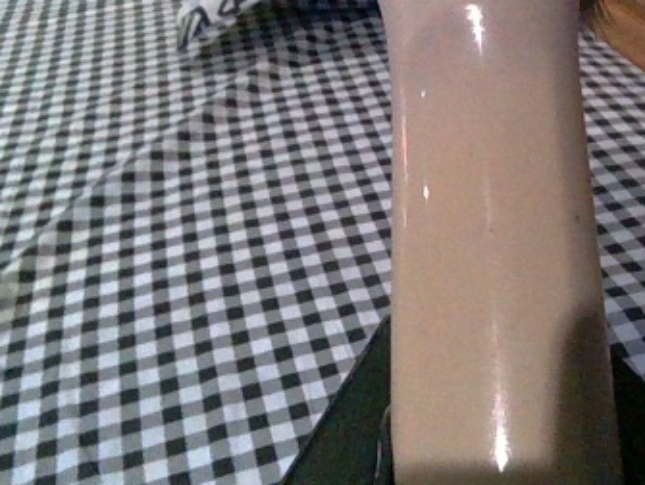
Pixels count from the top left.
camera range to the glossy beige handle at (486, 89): 3.3 in
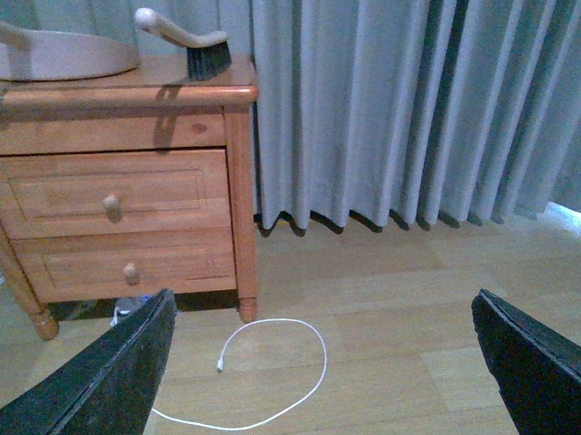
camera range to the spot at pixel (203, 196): 24.8 in
